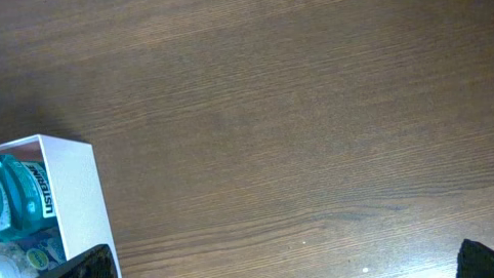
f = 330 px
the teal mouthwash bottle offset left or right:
left: 0.231m
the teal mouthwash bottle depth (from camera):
0.277m
